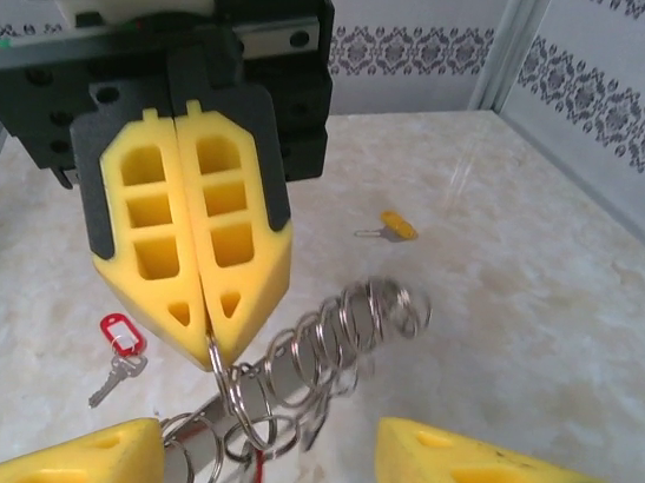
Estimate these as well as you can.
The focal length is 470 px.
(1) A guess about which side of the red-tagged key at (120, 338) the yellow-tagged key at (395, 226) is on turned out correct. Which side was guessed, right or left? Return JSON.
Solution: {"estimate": "right"}
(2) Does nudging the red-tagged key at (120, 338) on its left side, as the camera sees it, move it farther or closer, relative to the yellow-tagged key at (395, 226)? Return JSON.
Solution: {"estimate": "closer"}
